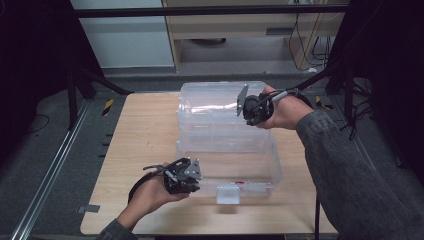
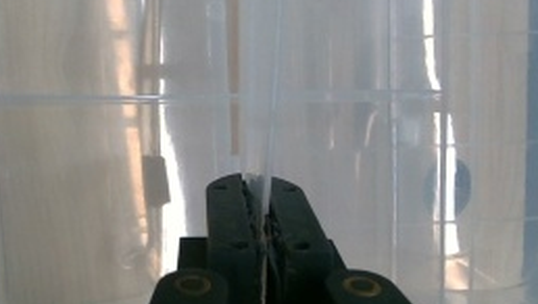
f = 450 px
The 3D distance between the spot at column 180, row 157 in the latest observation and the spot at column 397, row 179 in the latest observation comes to 17.0 cm.
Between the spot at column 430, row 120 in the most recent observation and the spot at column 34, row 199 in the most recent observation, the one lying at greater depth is the spot at column 430, row 120 in the most recent observation.
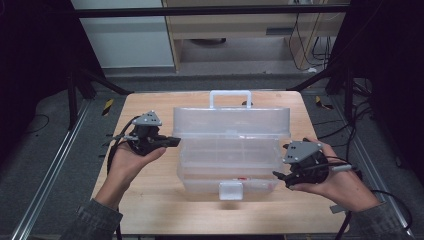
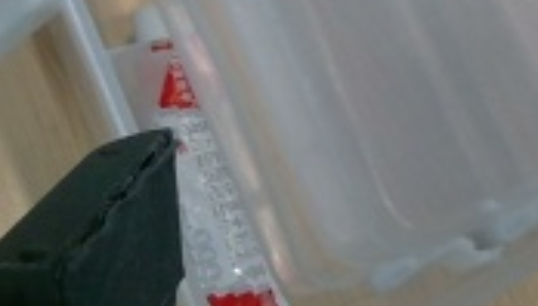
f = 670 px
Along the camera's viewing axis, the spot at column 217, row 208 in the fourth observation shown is 27.0 cm out.
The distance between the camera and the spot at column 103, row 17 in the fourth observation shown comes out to 29.0 cm.
